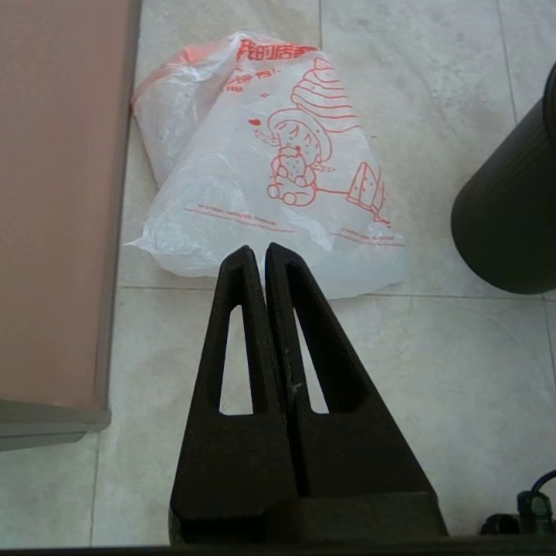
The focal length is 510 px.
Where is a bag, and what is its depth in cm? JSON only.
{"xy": [266, 167], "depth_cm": 62.1}
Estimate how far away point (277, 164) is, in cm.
63.0
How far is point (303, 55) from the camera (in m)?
0.77
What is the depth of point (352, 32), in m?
0.88
